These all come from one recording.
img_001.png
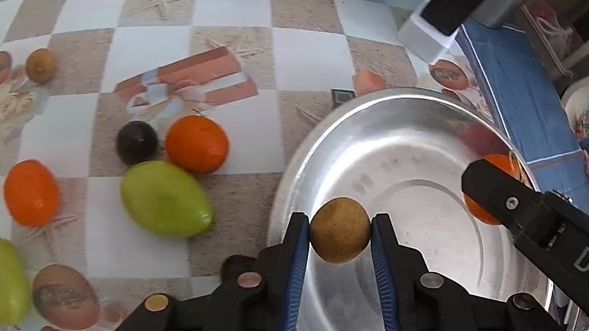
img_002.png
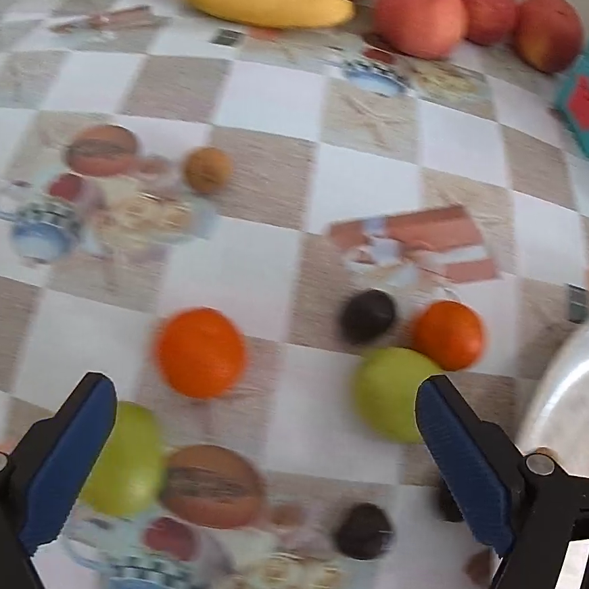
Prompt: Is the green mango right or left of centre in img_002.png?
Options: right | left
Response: right

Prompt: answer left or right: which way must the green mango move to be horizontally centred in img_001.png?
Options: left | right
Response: right

